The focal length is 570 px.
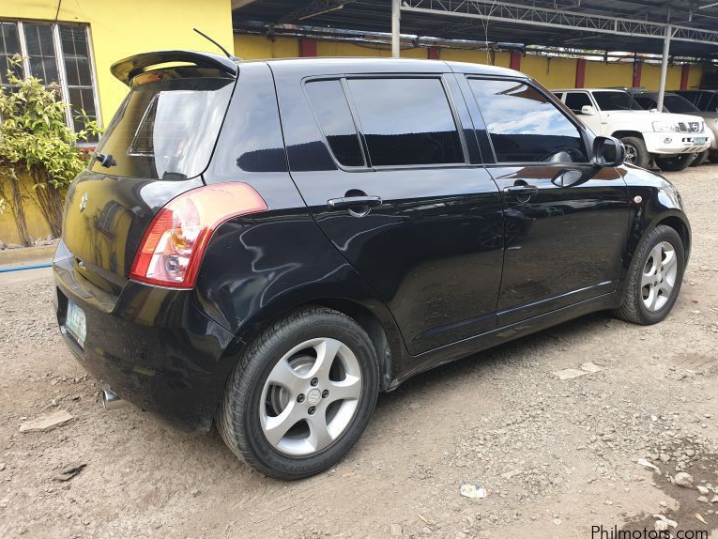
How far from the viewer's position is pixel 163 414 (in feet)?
7.24

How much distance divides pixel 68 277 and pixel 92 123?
493 cm

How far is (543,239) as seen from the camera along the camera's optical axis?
317cm

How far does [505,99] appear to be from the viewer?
317cm

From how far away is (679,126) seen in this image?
12.1 m

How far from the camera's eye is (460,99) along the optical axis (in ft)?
9.66

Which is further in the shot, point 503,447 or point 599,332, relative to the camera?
point 599,332

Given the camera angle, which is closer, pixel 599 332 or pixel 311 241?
pixel 311 241

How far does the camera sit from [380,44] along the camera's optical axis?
57.7 feet

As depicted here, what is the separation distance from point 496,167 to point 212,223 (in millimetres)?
1593

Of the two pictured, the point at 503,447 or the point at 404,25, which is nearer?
the point at 503,447

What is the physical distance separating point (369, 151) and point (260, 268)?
0.78 metres

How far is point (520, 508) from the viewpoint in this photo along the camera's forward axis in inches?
88.9

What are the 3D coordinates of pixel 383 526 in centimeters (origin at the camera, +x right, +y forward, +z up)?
(9, 218, -97)

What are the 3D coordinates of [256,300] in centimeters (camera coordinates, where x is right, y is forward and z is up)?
(-38, 216, -11)

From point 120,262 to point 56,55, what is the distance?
258 inches

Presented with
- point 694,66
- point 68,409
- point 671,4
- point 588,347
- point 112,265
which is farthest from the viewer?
point 694,66

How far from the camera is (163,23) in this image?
810 cm

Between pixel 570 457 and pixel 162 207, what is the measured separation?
203 cm

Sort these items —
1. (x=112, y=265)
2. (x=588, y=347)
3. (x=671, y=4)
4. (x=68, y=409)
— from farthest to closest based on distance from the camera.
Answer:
(x=671, y=4) > (x=588, y=347) > (x=68, y=409) > (x=112, y=265)

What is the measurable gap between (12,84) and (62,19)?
1144mm

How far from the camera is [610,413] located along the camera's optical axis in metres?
2.92

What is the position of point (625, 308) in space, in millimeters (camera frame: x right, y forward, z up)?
(1849, 3950, -270)
